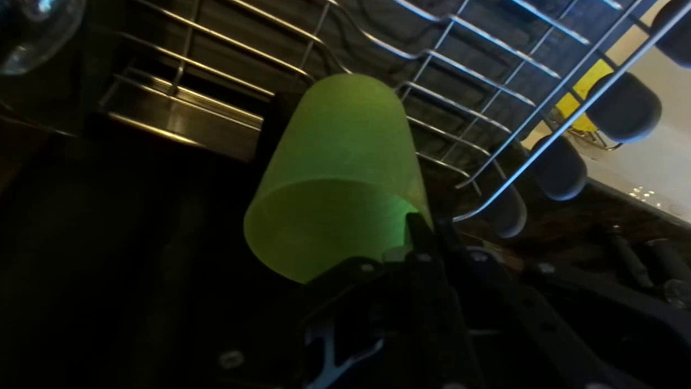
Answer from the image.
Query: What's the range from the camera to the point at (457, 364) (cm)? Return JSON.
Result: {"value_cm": 7.4}
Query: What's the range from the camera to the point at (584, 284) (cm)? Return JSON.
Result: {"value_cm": 11.0}
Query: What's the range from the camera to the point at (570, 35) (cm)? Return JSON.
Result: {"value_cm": 31.0}
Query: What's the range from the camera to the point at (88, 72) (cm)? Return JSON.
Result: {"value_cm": 24.8}
